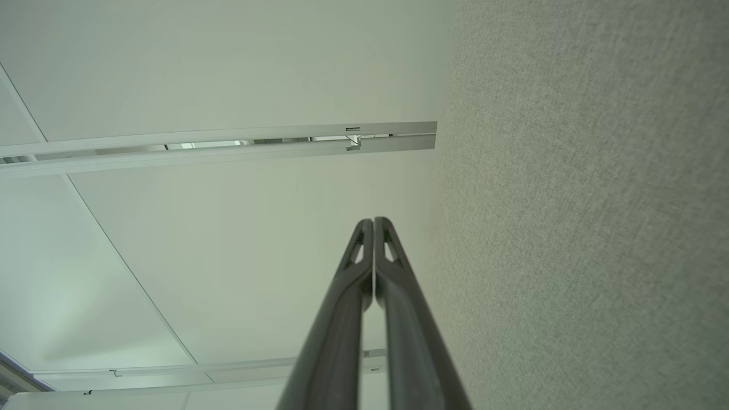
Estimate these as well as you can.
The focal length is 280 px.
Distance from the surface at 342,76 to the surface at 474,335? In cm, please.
In the real scene, the surface at 474,335 and the surface at 342,76 are separated by 58.2 cm, point to point.
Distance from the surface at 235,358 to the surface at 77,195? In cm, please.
In the real scene, the surface at 77,195 and the surface at 235,358 are separated by 85.1 cm, point to point.
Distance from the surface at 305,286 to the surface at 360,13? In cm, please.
In the real scene, the surface at 360,13 and the surface at 305,286 are separated by 83.7 cm, point to point.
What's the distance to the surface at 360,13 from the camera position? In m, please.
The depth of the surface at 360,13 is 0.581 m.
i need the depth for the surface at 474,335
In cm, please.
The range from the camera to the surface at 474,335 is 29.4 cm.
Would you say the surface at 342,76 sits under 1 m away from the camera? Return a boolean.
true
